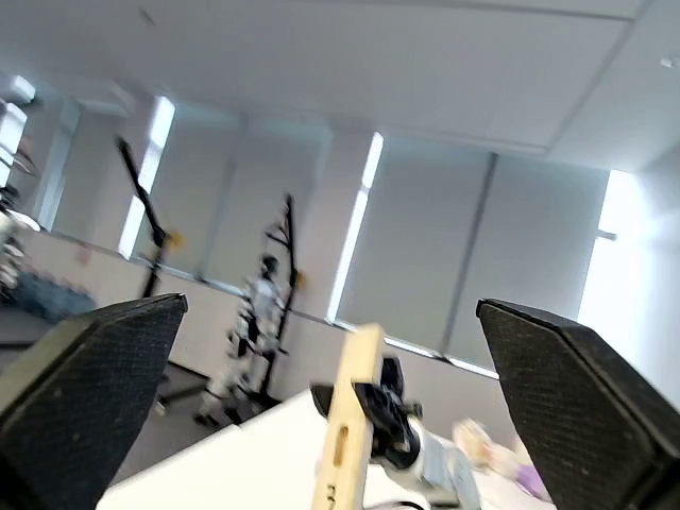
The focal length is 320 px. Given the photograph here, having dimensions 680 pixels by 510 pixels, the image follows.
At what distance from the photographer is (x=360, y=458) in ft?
0.95

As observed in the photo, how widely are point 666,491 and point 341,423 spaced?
286 mm

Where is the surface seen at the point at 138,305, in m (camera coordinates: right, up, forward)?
(-0.048, -0.007, 0.078)

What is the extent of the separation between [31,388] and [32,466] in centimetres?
1.2

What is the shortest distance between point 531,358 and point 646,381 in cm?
2.0

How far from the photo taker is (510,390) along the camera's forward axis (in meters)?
0.08

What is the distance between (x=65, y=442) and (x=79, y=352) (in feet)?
0.05

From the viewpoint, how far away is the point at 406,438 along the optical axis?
34.5cm

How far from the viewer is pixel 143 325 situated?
0.08 m

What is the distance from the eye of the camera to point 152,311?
8.1cm

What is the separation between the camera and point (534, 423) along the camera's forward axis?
0.07 m

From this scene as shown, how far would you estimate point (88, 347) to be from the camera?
0.197ft

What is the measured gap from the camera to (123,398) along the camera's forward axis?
70 millimetres

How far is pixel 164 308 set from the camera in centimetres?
8.6

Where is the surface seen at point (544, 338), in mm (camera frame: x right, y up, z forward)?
(43, -13, 68)

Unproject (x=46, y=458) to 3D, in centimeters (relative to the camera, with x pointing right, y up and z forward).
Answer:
(-4.6, -2.8, 5.0)

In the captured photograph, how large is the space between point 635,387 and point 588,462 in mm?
16
